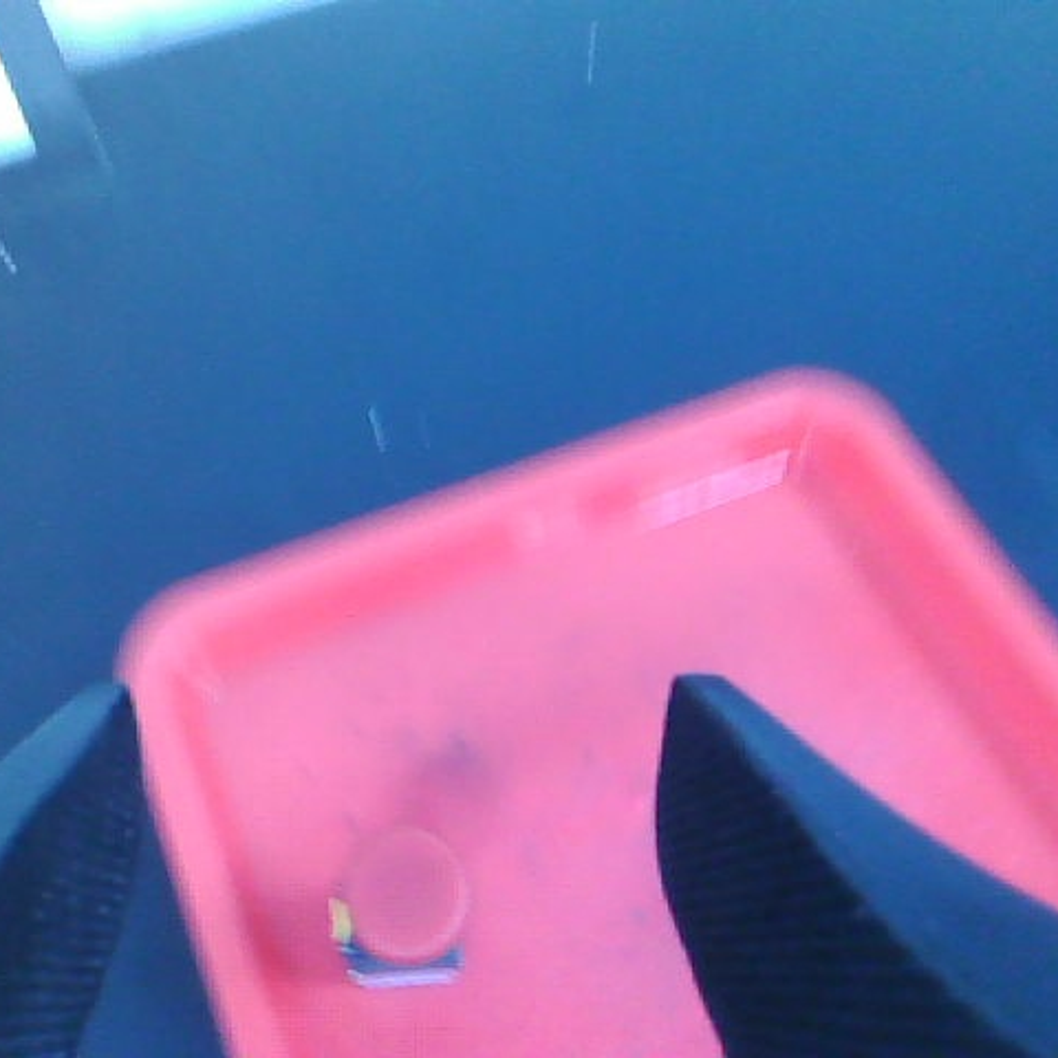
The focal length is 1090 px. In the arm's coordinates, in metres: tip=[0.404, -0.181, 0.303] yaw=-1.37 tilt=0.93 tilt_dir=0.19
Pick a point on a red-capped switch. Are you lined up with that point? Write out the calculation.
Red-capped switch: at (404, 904)
Where the gripper would land if lowered vertically: (375, 1023)
Error right in the picture: about 0.007 m
Error up in the picture: about 0.025 m
Picture right, in the arm's axes = (cos(yaw), sin(yaw)) = (cos(-1.37), sin(-1.37)) = (0.199, -0.980)
Picture up, in the arm's axes = (-sin(yaw), cos(yaw)) = (0.980, 0.199)
Move = error right * picture right + error up * picture up = 0.007 * (0.199, -0.980) + 0.025 * (0.980, 0.199) = (0.026, -0.002) m
New position = tip + move = (0.404, -0.181) + (0.026, -0.002) = (0.430, -0.183) m
Length of the move = sqrt(0.026^2 + (-0.002)^2) = 0.026 m
Lined up (within 0.02 m)? 0.026 >= 0.02, so no
